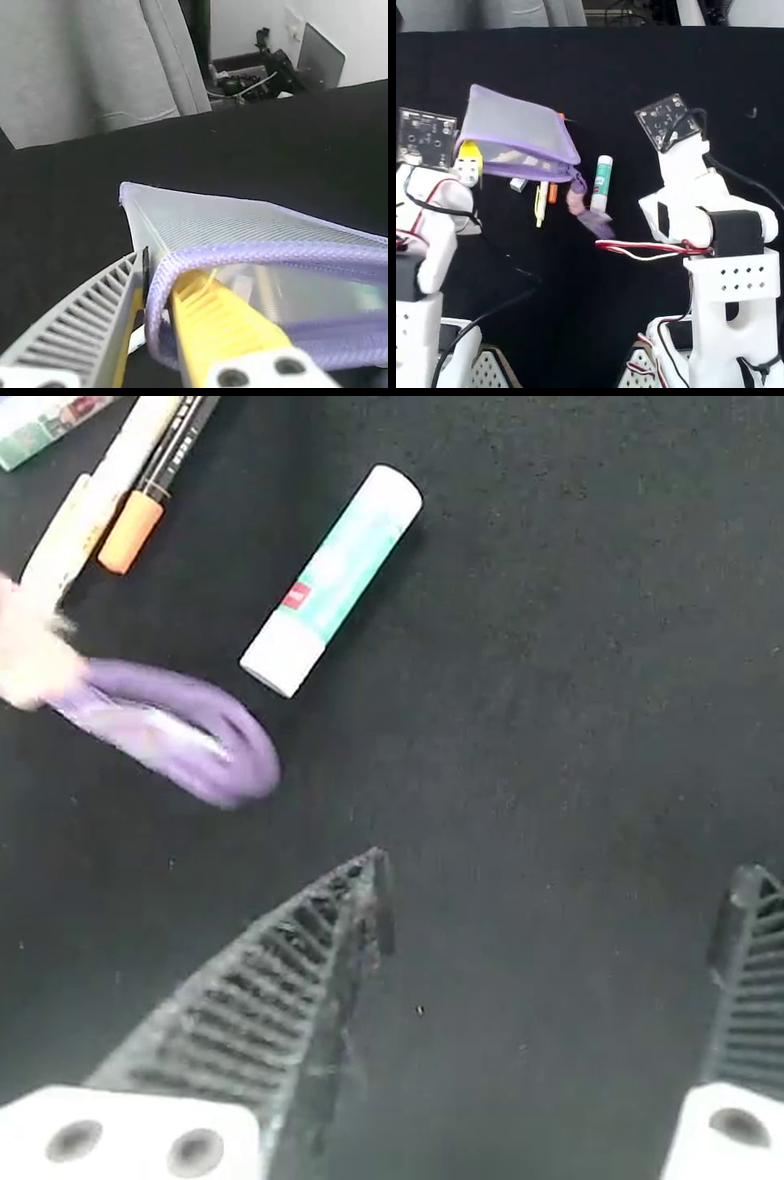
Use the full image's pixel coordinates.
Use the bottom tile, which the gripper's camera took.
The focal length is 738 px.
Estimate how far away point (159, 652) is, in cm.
25.0
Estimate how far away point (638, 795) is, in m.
0.264
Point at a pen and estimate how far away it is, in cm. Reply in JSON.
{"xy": [98, 486], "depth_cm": 23.9}
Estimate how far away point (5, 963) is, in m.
0.240
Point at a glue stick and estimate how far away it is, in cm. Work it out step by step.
Position in the image: (329, 579)
Endpoints: (262, 683), (405, 477)
Apparent size = √((405 - 262)² + (683 - 477)²) = 251 px
True size ≈ 8.4 cm
Distance = focal length · true size / apparent size = 738 · 8.4 / 251 = 24.7 cm
